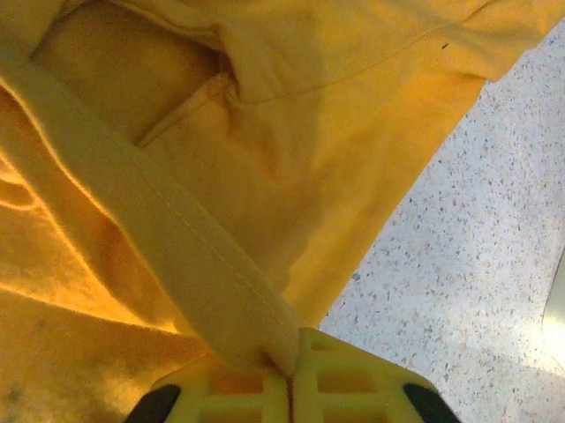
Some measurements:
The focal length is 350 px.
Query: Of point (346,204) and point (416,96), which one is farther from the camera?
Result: Point (416,96)
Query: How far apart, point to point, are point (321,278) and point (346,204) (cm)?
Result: 3.2 cm
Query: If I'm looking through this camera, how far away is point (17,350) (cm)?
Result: 8.8 cm
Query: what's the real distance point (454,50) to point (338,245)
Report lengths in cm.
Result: 11.2 cm
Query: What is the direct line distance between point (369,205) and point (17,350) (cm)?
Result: 12.9 cm
